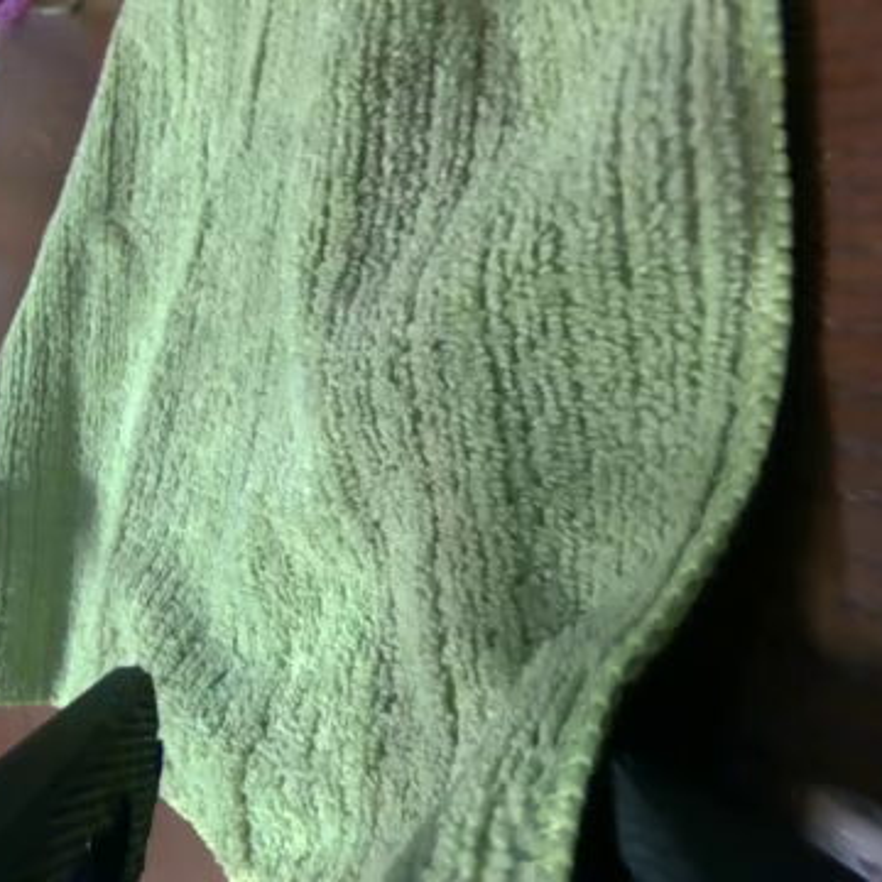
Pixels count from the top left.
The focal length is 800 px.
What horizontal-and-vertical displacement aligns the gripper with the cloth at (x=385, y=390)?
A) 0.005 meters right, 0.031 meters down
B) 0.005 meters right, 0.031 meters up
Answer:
B
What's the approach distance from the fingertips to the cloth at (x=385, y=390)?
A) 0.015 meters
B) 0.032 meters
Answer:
B
